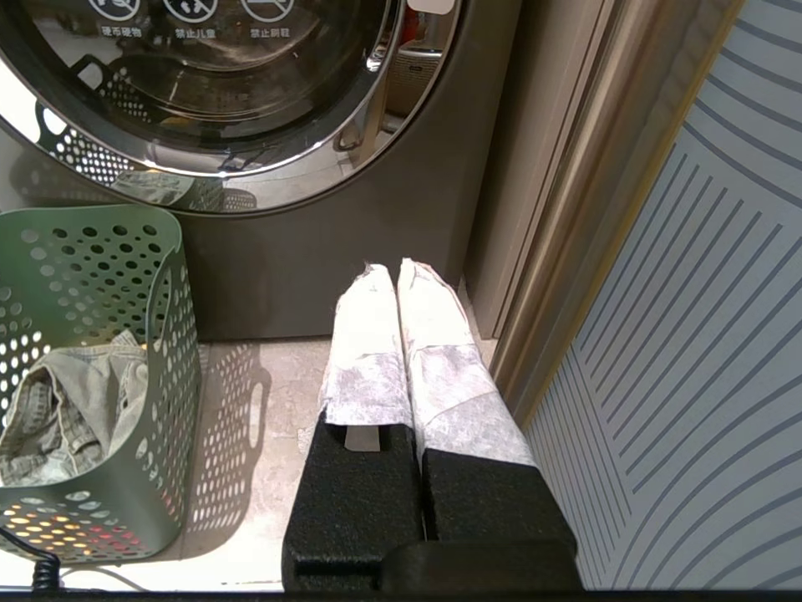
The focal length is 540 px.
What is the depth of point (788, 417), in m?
0.260
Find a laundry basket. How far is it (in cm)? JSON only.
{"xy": [57, 277], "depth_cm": 73.1}
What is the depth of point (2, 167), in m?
0.637
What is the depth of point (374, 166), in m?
0.638
